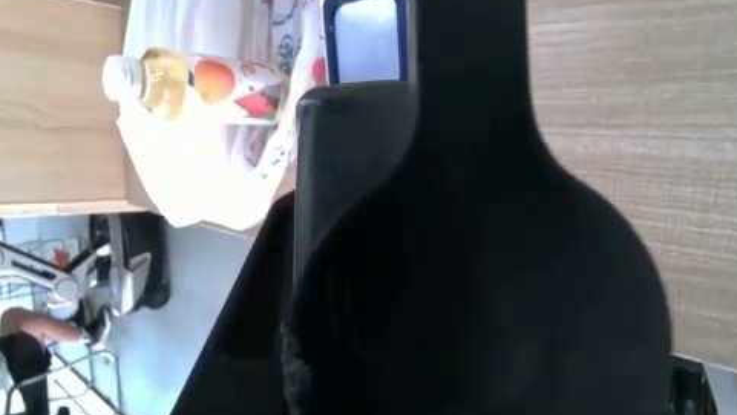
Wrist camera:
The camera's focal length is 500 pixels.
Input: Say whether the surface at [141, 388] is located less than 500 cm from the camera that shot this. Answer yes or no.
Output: yes
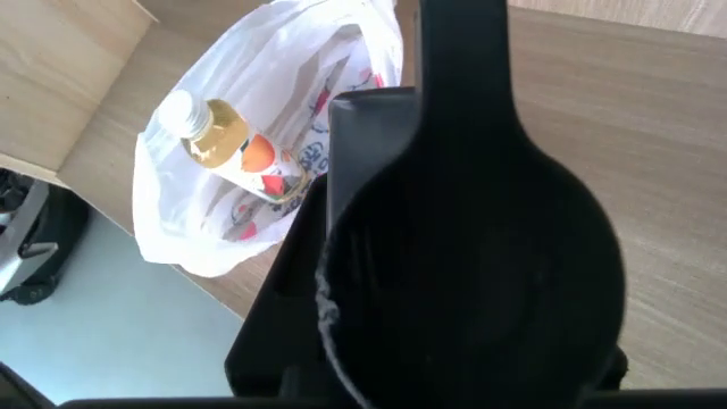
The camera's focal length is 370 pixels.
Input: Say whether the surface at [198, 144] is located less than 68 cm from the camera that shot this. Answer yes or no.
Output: yes
